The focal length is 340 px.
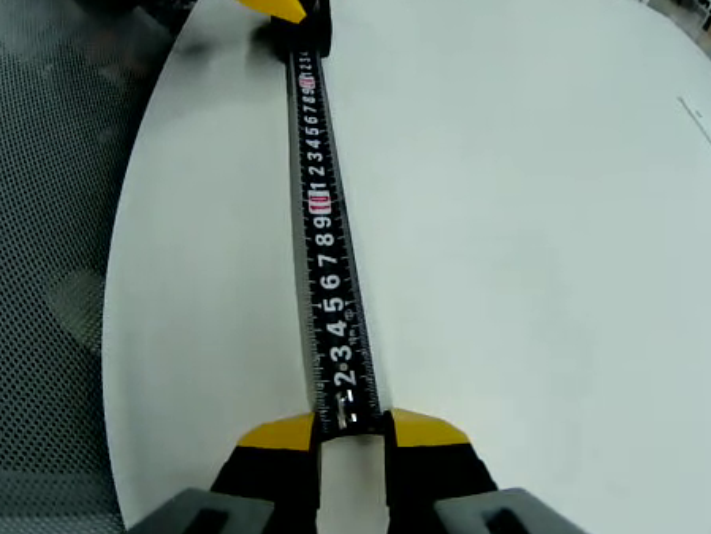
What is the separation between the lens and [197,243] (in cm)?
16.2

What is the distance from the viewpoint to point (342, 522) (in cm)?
11.1

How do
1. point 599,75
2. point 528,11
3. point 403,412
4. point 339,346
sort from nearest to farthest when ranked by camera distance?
point 403,412 < point 339,346 < point 599,75 < point 528,11

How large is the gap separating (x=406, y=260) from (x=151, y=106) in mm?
232

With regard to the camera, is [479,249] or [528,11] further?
[528,11]

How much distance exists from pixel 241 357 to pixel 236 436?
0.036 meters

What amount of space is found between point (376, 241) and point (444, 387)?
7.4cm

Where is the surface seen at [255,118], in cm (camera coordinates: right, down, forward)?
(-6.5, -9.6, 19.4)

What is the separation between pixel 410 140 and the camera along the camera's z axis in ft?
0.598

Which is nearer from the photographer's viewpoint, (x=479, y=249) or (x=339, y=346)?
(x=339, y=346)

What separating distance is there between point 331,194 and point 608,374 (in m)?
0.171

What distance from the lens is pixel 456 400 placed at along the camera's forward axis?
0.130 meters

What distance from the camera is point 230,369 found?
0.137 m

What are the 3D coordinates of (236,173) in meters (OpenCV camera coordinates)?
(-0.068, -0.053, 0.177)

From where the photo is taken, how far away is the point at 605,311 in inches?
5.53

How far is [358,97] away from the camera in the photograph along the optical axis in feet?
0.650

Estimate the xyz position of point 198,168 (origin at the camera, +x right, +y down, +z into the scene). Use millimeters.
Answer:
(-95, -59, 180)

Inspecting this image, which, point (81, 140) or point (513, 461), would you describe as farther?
point (81, 140)

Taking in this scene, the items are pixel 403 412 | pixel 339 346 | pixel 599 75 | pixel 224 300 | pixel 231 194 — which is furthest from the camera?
pixel 599 75

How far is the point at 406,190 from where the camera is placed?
16.9 cm

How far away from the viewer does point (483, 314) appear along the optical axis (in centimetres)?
14.4

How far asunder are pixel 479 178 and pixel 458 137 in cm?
3.2

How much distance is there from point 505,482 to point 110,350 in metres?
0.204
